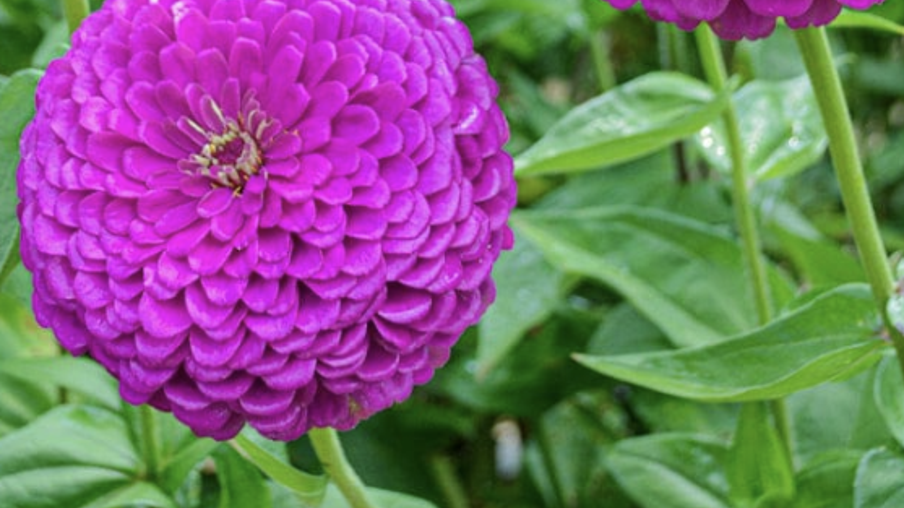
**What distance separates the green leaf at (763, 353) from the camera (centimetres)? Just the number.**
48.3

**How much distance lies between the point at (86, 68) and the point at (307, 129), point to point (centimetres)? Just the number.**
4.4

**Guess how far the thick flower stem at (870, 239) is from the lens. Answer in centimetres. Just the number.**
48.2

